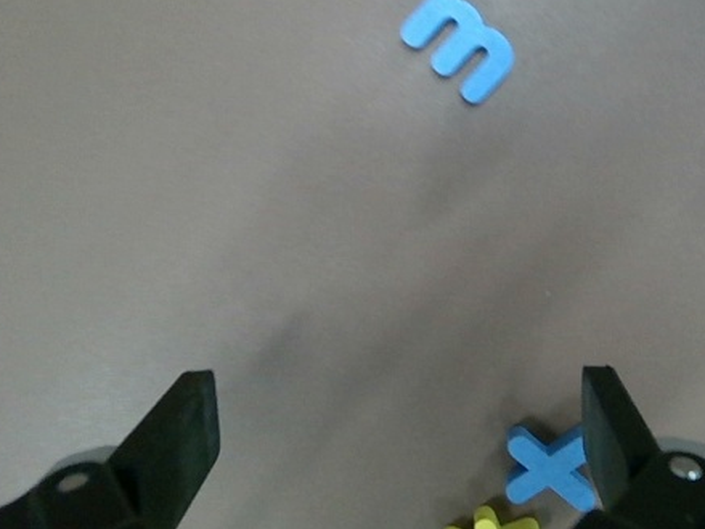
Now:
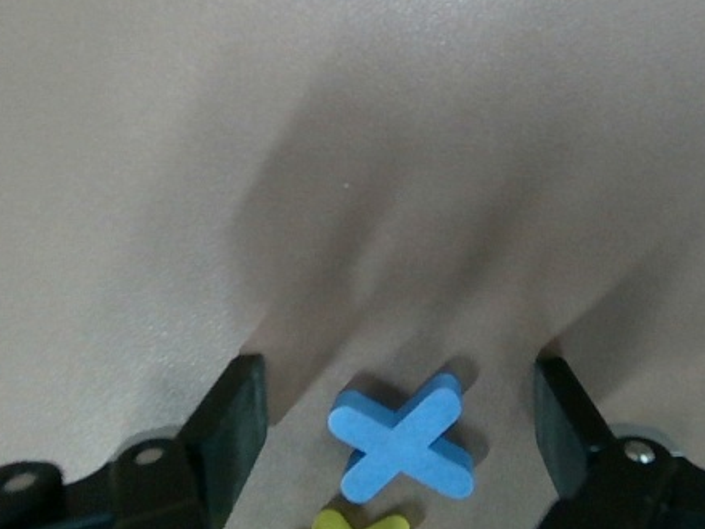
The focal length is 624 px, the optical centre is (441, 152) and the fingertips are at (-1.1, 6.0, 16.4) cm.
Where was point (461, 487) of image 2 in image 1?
[586, 504]
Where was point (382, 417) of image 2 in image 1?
[542, 448]
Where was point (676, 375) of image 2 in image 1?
out of view
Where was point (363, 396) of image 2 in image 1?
[528, 432]
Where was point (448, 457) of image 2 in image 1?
[582, 481]
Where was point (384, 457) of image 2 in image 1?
[539, 474]
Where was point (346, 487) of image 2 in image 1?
[509, 491]
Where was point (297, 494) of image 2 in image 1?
[469, 491]
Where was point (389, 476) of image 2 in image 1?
[540, 488]
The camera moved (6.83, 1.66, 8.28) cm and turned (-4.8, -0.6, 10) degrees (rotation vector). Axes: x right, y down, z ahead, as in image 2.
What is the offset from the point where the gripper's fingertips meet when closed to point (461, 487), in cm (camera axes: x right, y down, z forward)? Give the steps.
Match in image 1: (586, 504)
Lens distortion: small
Corrected for the turn = (586, 504) rotated by (4.8, 0.6, -10) degrees = (639, 410)
Shift in x = 639 − 461 = 178 px
Pixels from centre = 639 − 441 = 198 px
Depth = (focal length × move right − pixels from centre × move ahead) / shift = (624 × 6.83 − 198 × 8.28) / 178 = (4261.92 − 1639.44) / 178 = 2622.48 / 178 = 14.7 cm
Right of the camera = (x − centre x) × depth / focal length = (461 − 441) × 14.7 / 624 = 0.5 cm
Down from the camera = (y − centre y) × depth / focal length = (487 − 152) × 14.7 / 624 = 7.9 cm
Offset = (right, down, depth) − fingertips = (0.5, 7.9, 14.7) − (-1.1, 6.0, 16.4) = (1.6, 1.9, -1.7) cm
If I closed now, would that point be between the fingertips? no
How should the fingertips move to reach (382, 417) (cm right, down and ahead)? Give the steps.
Match in image 1: (542, 448)
Lens distortion: small
Corrected for the turn = (542, 448) rotated by (4.8, 0.6, -10) degrees = (589, 366)
Shift in x = 589 − 382 = 207 px
Pixels from centre = 589 − 441 = 148 px
Depth = (focal length × move right − pixels from centre × move ahead) / shift = (624 × 6.83 − 148 × 8.28) / 207 = (4261.92 − 1225.44) / 207 = 3036.48 / 207 = 14.7 cm
Right of the camera = (x − centre x) × depth / focal length = (382 − 441) × 14.7 / 624 = -1.4 cm
Down from the camera = (y − centre y) × depth / focal length = (417 − 152) × 14.7 / 624 = 6.2 cm
Offset = (right, down, depth) − fingertips = (-1.4, 6.2, 14.7) − (-1.1, 6.0, 16.4) = (-0.3, 0.2, -1.7) cm
If I closed now, would that point be between the fingertips? yes
